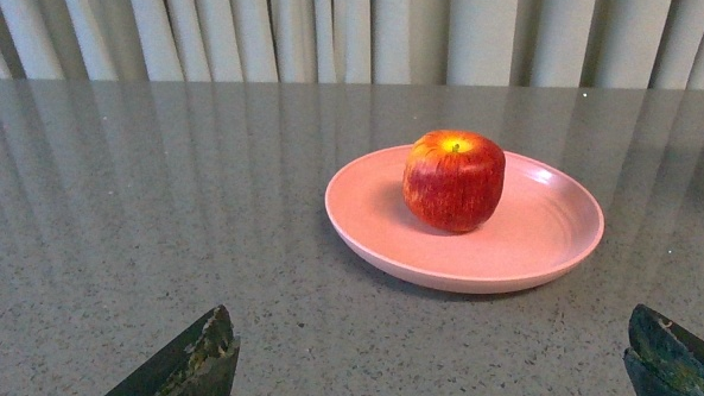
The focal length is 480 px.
The gripper is, relative to the plate located at 544,228 in this image, on the left.
To get to the spot where the plate located at 544,228 is, the apple located at 455,167 should go, by the camera's axes, 7.2 cm to the right, 4.1 cm down and 4.2 cm forward.
